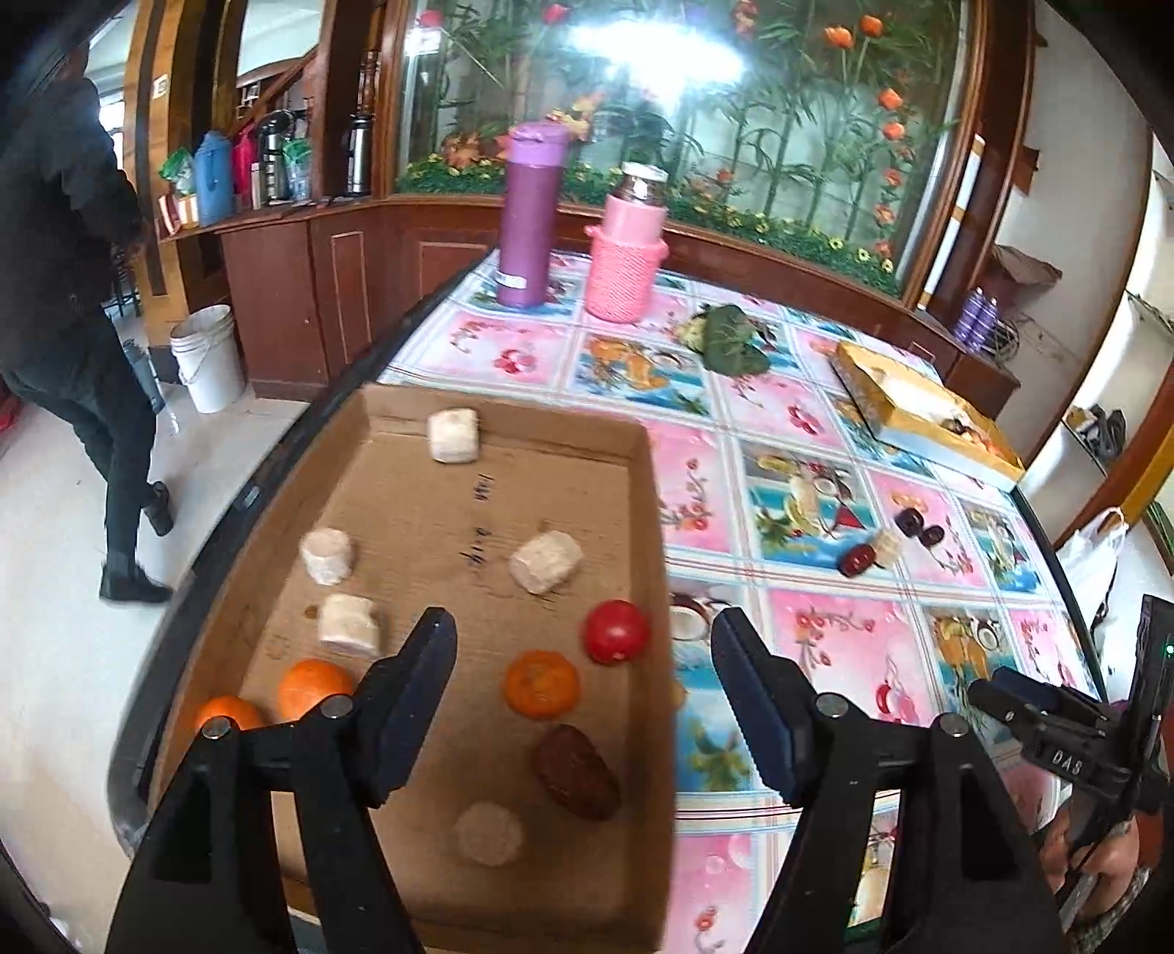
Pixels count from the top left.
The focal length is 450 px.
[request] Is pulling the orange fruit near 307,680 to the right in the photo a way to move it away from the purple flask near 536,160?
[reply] No.
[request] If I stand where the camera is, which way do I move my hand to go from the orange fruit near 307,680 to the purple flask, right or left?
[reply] Right.
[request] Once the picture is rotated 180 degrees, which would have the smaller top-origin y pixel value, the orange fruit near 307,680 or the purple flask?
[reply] The orange fruit.
